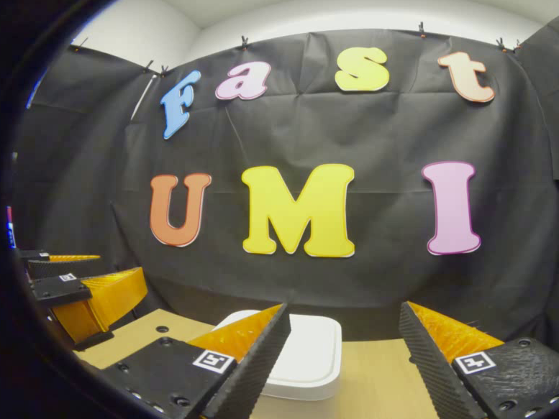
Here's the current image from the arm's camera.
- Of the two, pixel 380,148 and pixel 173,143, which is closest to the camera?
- Pixel 380,148
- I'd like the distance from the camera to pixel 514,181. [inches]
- Approximately 16.0 inches
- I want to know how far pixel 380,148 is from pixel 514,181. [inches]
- Approximately 17.7 inches
